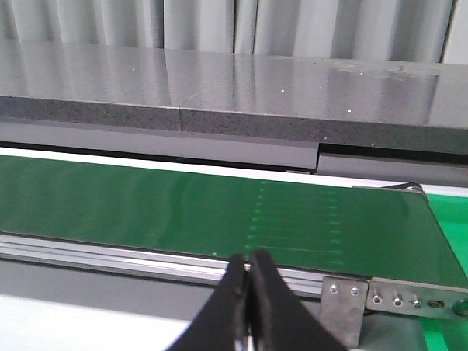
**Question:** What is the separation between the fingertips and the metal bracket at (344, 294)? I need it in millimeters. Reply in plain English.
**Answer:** The gap from the gripper tips to the metal bracket at (344, 294) is around 201 mm.

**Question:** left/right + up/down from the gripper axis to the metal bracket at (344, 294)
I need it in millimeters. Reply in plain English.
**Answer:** The alignment correction needed for the metal bracket at (344, 294) in the tool frame is 71 mm right and 117 mm down.

